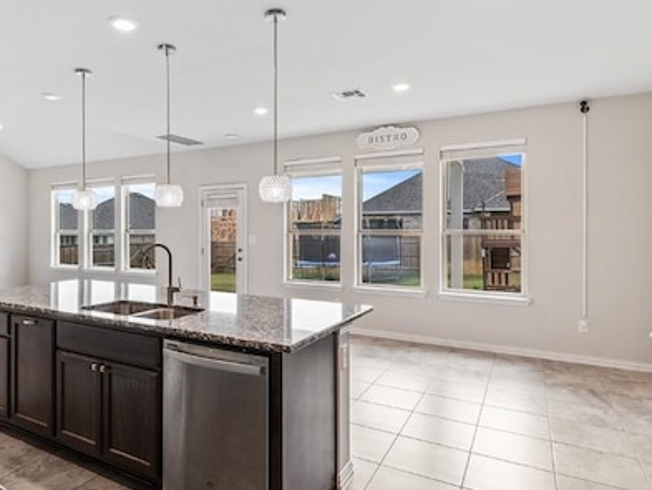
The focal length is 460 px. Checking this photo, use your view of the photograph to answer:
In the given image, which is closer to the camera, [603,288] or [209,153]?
[603,288]

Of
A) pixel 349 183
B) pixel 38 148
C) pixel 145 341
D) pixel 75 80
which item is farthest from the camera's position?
pixel 38 148

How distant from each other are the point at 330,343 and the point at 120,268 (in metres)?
6.78

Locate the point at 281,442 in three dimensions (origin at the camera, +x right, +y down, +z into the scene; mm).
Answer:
(-204, 829, 1960)

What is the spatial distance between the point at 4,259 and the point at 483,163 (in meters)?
8.70

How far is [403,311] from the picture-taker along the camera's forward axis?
579 cm

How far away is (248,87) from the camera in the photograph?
14.0 feet

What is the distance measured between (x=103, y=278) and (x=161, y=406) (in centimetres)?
688

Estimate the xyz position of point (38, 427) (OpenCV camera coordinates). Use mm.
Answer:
(-1768, 1122, 2621)

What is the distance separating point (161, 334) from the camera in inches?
85.5

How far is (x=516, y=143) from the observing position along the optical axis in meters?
5.21

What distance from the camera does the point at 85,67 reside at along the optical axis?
148 inches

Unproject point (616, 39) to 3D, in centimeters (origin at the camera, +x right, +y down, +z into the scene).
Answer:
(198, -144, 347)

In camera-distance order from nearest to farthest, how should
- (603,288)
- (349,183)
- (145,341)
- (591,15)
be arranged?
(145,341), (591,15), (603,288), (349,183)

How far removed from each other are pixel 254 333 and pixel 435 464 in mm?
1563

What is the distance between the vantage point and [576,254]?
5.06 metres

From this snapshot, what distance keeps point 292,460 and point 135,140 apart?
20.5 ft

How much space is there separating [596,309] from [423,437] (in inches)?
108

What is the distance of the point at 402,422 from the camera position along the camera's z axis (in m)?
3.46

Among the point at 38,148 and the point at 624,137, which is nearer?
the point at 624,137

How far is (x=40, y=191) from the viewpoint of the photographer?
8.57 metres

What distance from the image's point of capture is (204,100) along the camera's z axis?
4.61m

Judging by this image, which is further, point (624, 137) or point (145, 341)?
point (624, 137)
